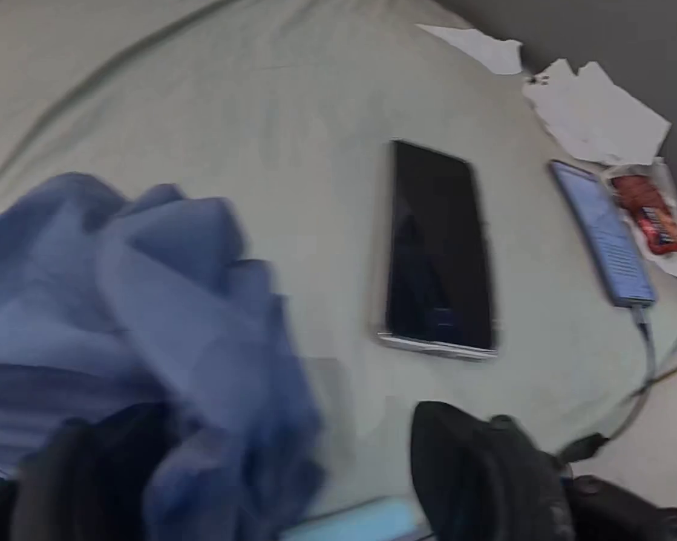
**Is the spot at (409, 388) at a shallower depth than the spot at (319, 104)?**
Yes.

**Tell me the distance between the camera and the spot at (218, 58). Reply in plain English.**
Roughly 0.27 meters.

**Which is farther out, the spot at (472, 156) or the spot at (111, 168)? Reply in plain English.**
the spot at (472, 156)

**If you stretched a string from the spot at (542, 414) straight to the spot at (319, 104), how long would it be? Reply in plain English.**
It comes to 0.27 meters.

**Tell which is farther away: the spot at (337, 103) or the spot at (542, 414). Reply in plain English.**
The spot at (337, 103) is more distant.

